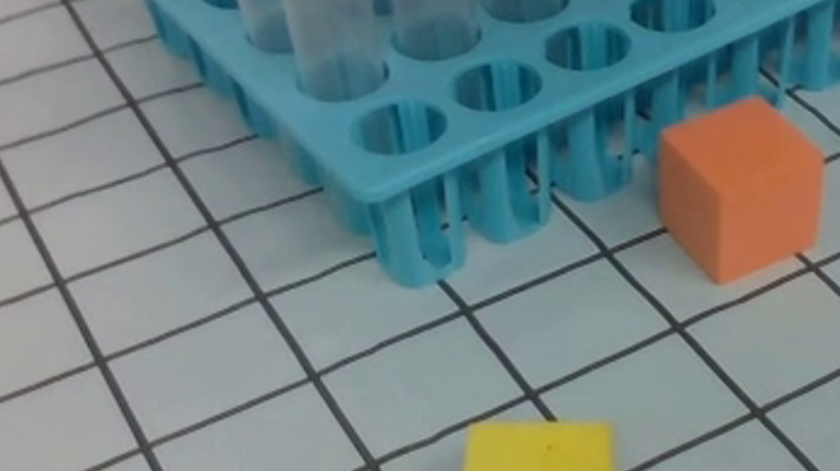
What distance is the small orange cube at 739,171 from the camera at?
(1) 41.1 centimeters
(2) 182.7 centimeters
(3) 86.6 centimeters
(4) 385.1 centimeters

(1) 41.1 centimeters

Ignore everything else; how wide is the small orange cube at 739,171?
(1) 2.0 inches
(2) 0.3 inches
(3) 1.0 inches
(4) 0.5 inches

(1) 2.0 inches

